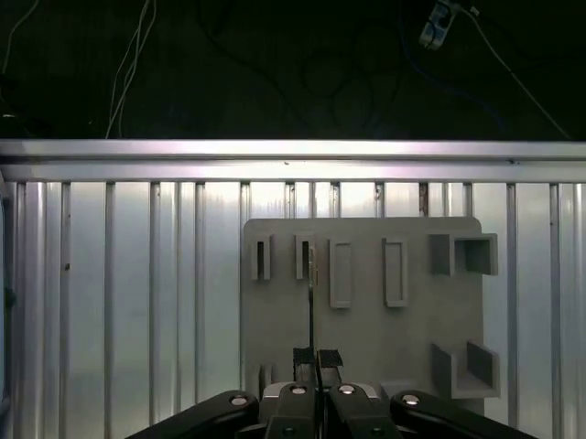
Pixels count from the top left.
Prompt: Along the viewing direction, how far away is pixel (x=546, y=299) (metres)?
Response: 0.322 m

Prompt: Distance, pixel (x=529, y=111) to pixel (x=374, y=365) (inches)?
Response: 48.3 in

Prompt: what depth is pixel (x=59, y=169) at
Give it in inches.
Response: 12.6 in

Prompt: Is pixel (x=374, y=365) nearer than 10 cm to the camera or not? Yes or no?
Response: No

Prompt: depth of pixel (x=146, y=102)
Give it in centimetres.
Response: 115.9 cm

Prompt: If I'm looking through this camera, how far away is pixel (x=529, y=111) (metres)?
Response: 1.180 m

